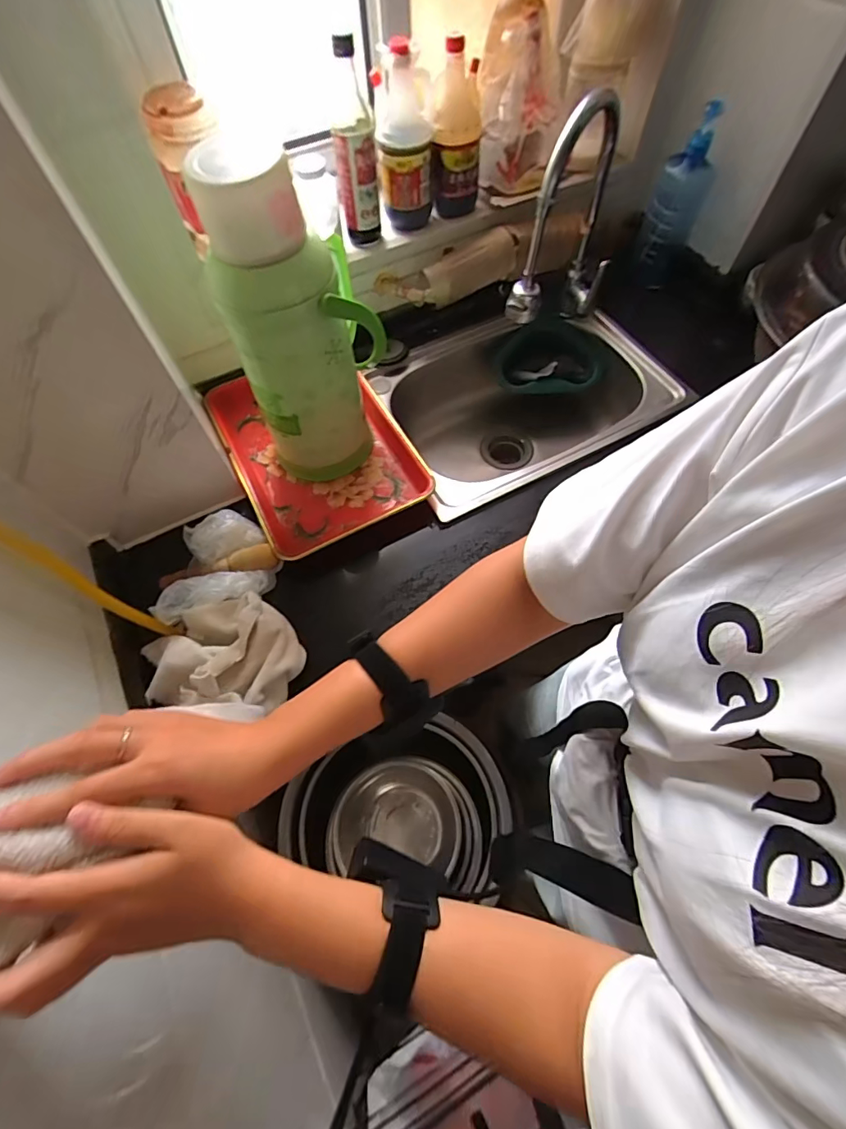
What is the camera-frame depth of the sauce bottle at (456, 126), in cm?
78.1
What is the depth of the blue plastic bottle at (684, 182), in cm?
87.5
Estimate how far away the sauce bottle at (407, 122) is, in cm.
76.3
